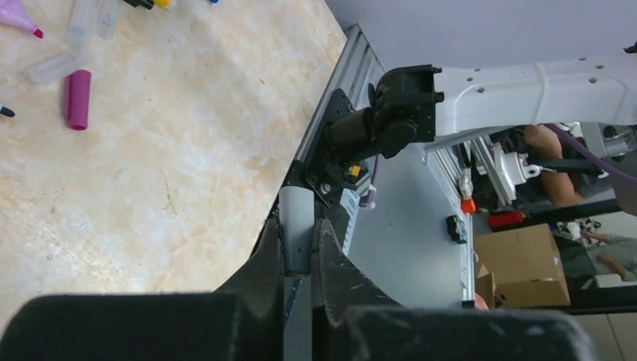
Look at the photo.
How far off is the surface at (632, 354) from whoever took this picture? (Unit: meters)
Estimated at 3.469 m.
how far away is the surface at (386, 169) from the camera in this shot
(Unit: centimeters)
66.3 cm or so.
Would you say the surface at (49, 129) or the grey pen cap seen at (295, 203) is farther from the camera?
That's the surface at (49, 129).
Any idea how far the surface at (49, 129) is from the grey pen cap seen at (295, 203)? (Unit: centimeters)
roughly 20.1 cm
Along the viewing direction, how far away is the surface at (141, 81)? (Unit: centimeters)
I'd say 30.9 cm.
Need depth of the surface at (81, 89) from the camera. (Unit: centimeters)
25.5 cm.
